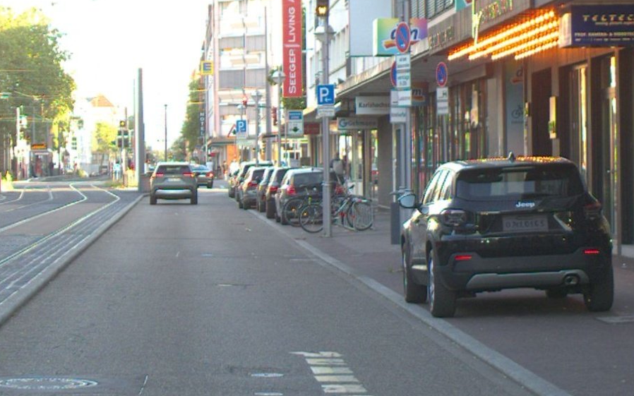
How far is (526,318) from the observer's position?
77.0 feet

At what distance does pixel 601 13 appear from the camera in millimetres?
31217

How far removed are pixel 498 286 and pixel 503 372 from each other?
5.02 metres

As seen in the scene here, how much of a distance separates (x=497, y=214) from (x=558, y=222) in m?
0.60

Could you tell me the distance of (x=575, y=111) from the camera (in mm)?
41675

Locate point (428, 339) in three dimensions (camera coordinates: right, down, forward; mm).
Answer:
(985, 1239, 21379)

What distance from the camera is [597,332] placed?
2137 centimetres

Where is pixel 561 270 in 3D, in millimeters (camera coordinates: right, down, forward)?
(2333, 689, 23311)

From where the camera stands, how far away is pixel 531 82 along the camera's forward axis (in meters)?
48.9

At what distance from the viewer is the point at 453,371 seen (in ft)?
59.6

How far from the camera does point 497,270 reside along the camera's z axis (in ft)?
76.3

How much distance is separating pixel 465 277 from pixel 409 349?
3.26 metres

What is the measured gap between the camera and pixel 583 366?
60.1 feet

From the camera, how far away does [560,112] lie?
148ft

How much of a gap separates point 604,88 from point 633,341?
801 inches

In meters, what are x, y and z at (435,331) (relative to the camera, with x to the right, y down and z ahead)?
(1.08, 1.21, 22.17)

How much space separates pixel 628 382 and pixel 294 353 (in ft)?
11.9
